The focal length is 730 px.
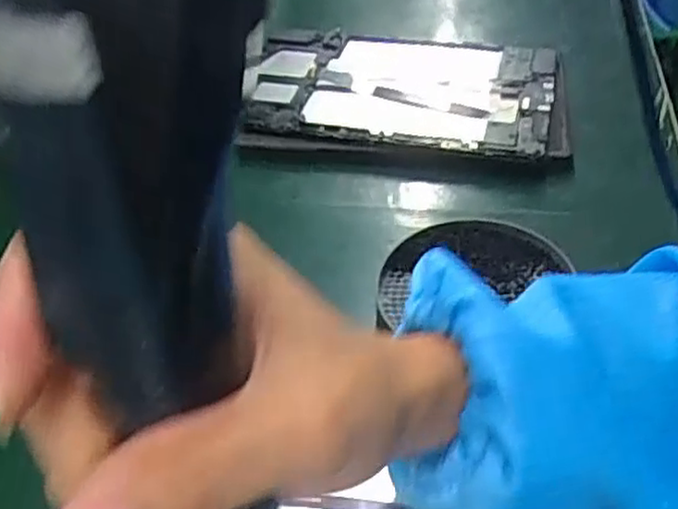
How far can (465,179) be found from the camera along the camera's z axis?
49.8 centimetres

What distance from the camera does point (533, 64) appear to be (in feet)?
1.864

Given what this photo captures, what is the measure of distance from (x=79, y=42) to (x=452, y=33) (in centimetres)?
55.3

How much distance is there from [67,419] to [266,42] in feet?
1.660

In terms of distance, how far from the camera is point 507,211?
0.479 m

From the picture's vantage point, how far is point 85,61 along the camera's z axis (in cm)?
11.2

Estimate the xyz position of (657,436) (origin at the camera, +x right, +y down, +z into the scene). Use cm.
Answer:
(11.9, 6.8, 25.7)

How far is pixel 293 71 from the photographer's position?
0.602 m

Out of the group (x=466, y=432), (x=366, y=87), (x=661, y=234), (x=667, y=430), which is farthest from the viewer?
(x=366, y=87)

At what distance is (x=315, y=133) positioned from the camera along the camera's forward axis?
53.3 cm

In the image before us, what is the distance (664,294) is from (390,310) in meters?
0.166

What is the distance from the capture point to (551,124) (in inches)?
20.40

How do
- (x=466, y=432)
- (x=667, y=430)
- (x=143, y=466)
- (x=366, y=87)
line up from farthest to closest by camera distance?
(x=366, y=87), (x=667, y=430), (x=466, y=432), (x=143, y=466)

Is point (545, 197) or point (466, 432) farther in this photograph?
point (545, 197)

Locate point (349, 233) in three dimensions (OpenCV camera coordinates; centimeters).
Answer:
(0.8, -1.3, 49.6)

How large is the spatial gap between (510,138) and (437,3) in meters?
0.233

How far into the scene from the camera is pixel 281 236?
494 mm

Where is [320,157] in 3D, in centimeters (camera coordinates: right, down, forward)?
(-1.2, -6.7, 52.3)

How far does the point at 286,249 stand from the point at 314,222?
26 mm

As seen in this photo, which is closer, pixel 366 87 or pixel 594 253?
pixel 594 253

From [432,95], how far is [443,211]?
11.2 cm

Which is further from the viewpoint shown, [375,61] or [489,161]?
[375,61]

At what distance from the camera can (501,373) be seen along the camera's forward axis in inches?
7.96
